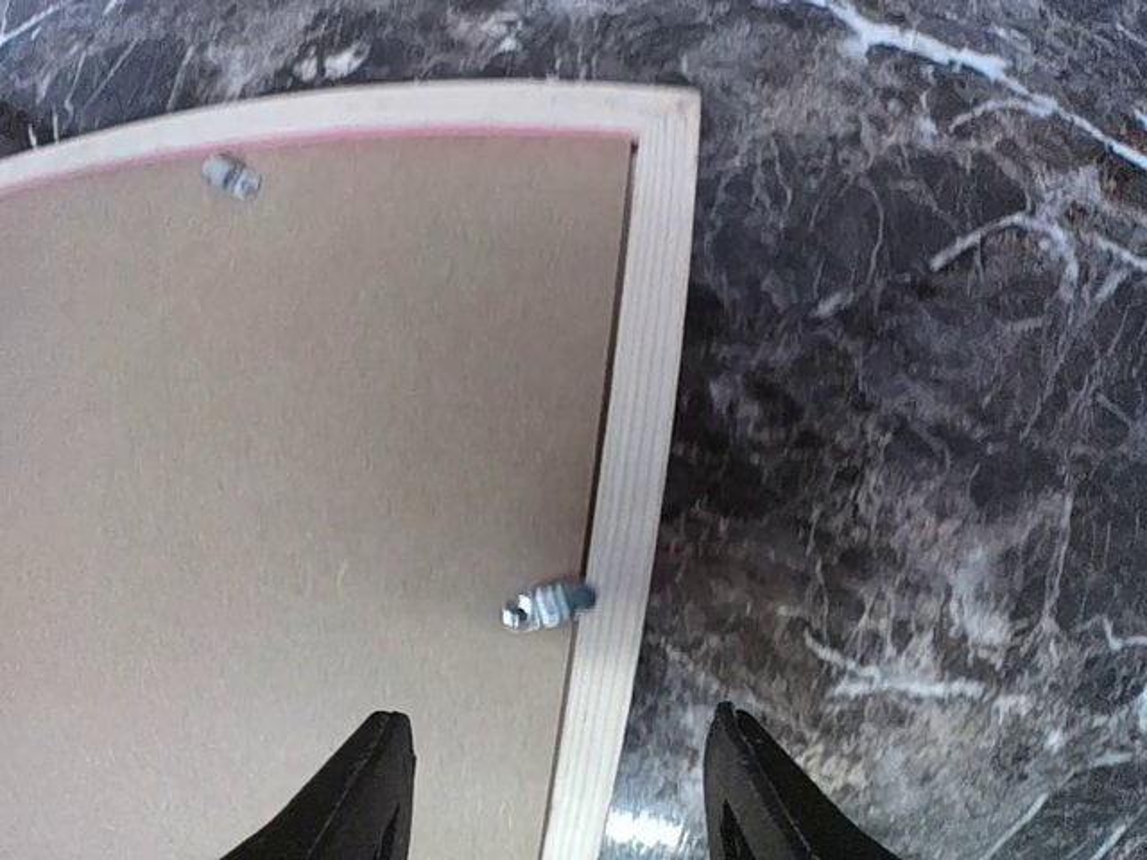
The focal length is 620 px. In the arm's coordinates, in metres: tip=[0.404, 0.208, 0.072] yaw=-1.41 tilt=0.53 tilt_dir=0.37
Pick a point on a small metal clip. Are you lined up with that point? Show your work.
Small metal clip: at (547, 608)
Where the gripper would land: (586, 653)
Offset right in the image ≈ -0.009 m
Offset up in the image ≈ 0.012 m
Image right, in the arm's axes = (cos(yaw), sin(yaw)) = (cos(-1.41), sin(-1.41)) = (0.160, -0.987)
Image up, in the arm's axes = (-sin(yaw), cos(yaw)) = (0.987, 0.160)
Move = offset right × image right + offset up × image up = -0.009 × (0.160, -0.987) + 0.012 × (0.987, 0.160) = (0.010, 0.011) m
Target = tip + move = (0.404, 0.208) + (0.010, 0.011) = (0.414, 0.219) m
Distance to move = √(0.010² + 0.011²) = 0.015 m
Lined up (within 0.02 m)? 0.015 < 0.02, so yes
